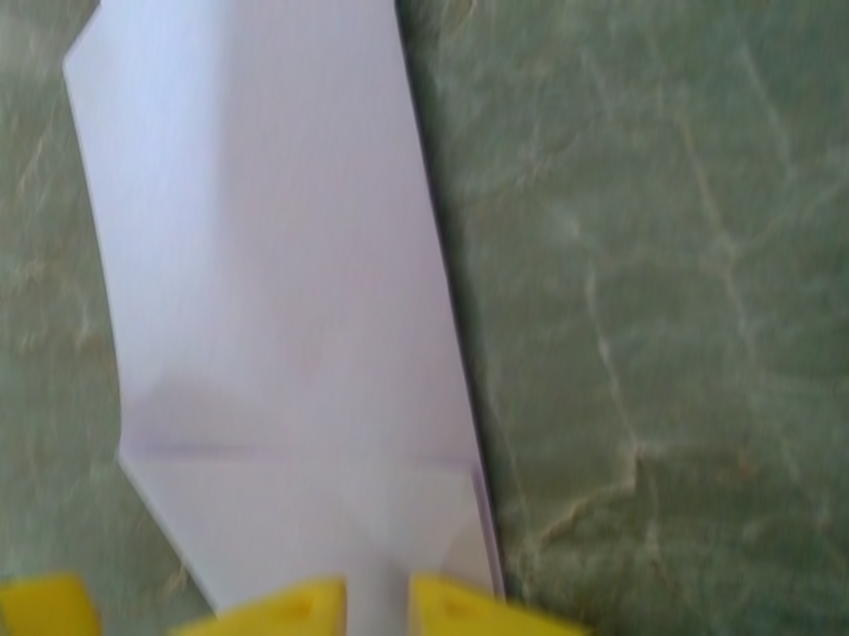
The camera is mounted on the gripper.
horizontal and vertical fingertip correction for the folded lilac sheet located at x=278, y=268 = 18 mm left, 42 mm up
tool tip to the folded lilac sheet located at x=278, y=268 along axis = 36 mm
